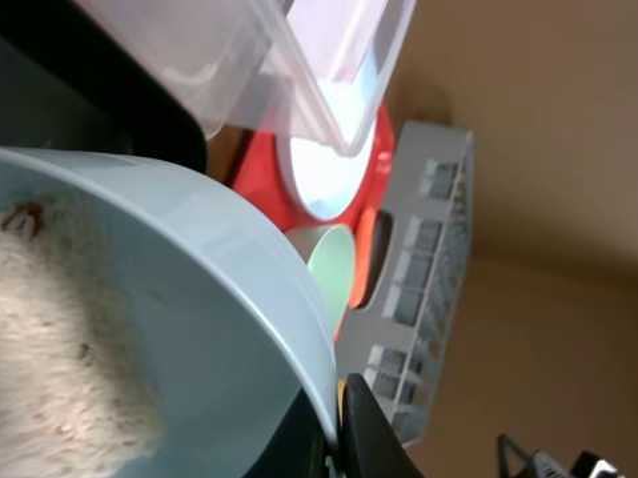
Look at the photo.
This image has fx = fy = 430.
If you measured from the camera, would the surface at (275,31) or the surface at (389,394) be closer?
Pretty sure it's the surface at (275,31).
How far away from the viewer does the surface at (510,392) sit?
It's about 100.5 centimeters away.
Estimate how far from the lens the surface at (370,96) is.
Roughly 23.5 centimeters from the viewpoint.
Say the depth of the surface at (602,39).
About 47.3 centimeters.
Give me the depth of the surface at (601,92).
It's roughly 53.9 centimeters from the lens.
Report the depth value at the surface at (506,28).
50.9 centimeters or so.
